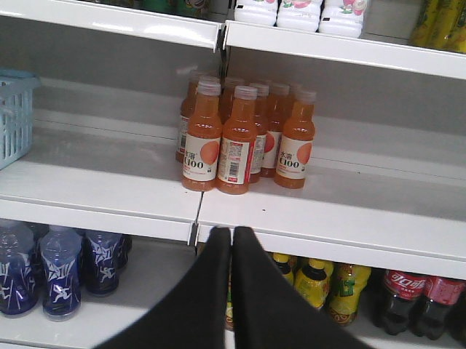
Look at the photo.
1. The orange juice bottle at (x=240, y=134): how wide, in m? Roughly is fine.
That'd be about 0.06 m.
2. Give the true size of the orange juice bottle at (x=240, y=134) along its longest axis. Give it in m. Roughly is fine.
Estimated 0.20 m.
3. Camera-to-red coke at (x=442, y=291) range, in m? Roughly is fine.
0.75 m.
